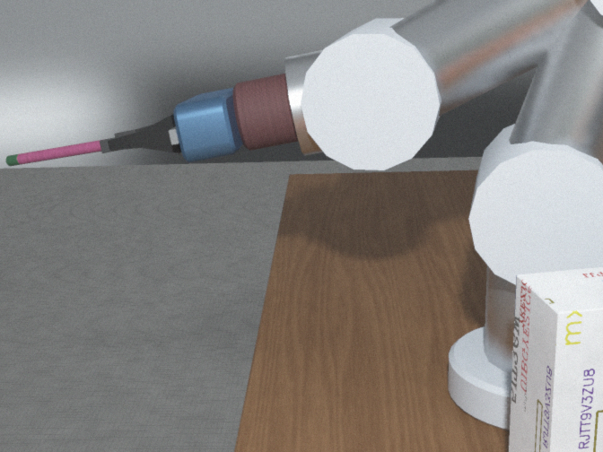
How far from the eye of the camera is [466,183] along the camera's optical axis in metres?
1.356

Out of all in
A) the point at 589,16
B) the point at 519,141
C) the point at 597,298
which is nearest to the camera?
the point at 597,298

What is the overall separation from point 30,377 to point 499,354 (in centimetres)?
218.0

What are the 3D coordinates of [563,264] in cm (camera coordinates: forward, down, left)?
(65.5, 2.7, -18.5)

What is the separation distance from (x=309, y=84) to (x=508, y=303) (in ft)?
0.736

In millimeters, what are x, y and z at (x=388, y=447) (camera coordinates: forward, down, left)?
(683, 164, -65)

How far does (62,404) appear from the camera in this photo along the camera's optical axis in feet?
8.190

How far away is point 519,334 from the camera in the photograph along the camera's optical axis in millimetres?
585

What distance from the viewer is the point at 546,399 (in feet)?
1.804

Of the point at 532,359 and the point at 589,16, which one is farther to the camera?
the point at 589,16

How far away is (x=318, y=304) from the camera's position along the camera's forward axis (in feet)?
3.094

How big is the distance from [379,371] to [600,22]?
34.5 centimetres

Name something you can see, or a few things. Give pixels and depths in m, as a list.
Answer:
- pen (54, 153): 0.771 m

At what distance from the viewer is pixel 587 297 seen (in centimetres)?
54.4

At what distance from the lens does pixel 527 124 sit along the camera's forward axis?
66.6 cm

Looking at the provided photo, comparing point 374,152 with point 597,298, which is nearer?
point 597,298

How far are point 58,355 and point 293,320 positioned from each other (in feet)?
6.689

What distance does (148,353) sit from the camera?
277.8 centimetres
